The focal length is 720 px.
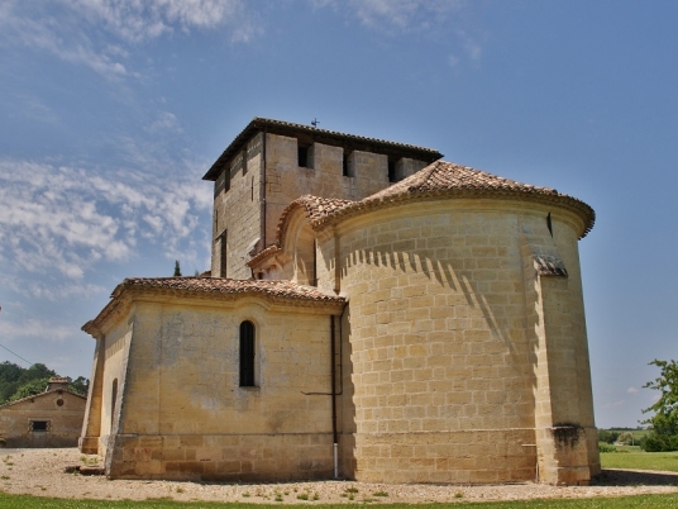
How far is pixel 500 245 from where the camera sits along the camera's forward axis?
1701 cm

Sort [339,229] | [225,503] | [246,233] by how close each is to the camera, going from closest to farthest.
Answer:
[225,503]
[339,229]
[246,233]

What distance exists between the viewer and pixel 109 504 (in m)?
12.1

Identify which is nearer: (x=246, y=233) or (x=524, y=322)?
(x=524, y=322)

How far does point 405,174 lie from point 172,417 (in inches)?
630

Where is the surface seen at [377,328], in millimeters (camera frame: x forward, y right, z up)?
(17518, 939, -1805)

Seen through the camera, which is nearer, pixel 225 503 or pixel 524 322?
pixel 225 503

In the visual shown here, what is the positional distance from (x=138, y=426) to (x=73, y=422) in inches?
861

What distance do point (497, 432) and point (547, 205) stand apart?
5627 mm

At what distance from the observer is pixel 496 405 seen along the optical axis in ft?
52.8

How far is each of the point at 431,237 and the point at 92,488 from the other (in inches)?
365

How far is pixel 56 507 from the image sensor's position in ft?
37.7

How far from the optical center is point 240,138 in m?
28.5

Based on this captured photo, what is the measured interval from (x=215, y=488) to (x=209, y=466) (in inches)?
60.5

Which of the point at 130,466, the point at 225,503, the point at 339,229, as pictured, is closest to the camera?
the point at 225,503

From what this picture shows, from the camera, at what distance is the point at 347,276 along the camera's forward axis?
18732 mm

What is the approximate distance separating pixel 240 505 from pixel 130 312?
6.54m

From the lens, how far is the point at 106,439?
58.7 ft

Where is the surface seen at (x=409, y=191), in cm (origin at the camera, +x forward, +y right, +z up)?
(1729, 169, 151)

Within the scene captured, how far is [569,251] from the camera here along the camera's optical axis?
1819 centimetres

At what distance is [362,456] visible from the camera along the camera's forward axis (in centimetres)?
1712

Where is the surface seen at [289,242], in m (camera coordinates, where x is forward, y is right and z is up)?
(21.56, -1.51, 0.36)

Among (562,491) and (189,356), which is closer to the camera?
(562,491)
